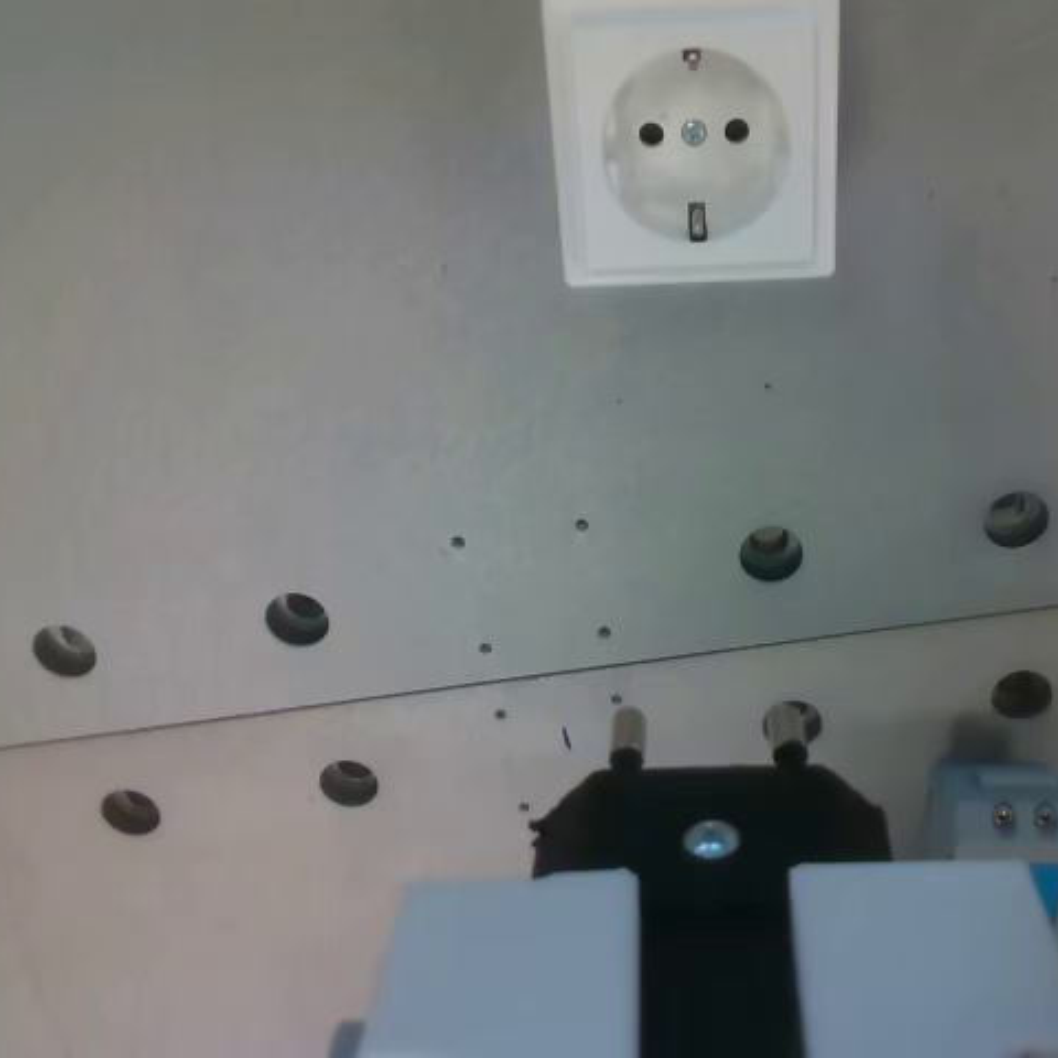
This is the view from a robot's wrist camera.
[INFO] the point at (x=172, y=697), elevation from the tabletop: 0 cm.
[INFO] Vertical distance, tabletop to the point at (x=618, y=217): 5 cm.
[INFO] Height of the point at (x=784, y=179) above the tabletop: 5 cm.
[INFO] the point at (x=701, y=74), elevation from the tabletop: 4 cm.
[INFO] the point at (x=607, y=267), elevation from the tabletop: 5 cm.
